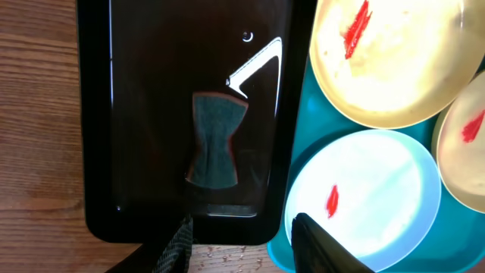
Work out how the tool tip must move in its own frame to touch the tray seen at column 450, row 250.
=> 28.5 cm to the right, 21.5 cm down, 16.2 cm forward
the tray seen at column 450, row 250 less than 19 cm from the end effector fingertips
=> no
